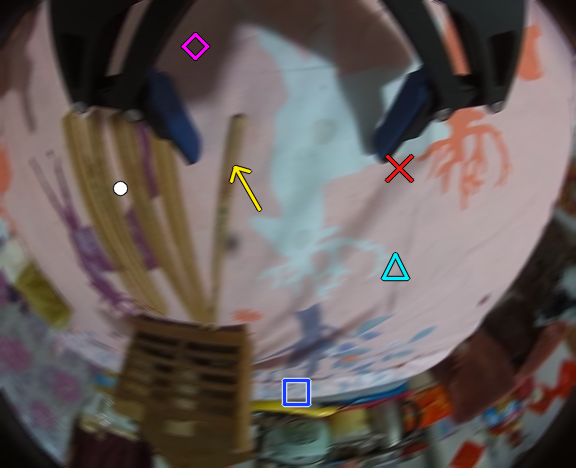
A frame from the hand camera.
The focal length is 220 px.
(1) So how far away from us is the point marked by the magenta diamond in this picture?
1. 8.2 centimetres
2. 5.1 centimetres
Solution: 1
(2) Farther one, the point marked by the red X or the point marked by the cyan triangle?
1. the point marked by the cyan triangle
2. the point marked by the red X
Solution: 1
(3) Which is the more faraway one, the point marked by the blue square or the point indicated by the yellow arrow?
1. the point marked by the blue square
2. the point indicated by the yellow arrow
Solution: 1
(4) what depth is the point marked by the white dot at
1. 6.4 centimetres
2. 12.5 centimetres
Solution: 2
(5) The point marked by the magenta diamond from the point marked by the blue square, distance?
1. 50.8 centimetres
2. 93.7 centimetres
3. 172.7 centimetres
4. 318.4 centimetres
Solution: 1
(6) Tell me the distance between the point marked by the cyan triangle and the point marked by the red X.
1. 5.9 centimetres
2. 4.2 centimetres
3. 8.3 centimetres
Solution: 3
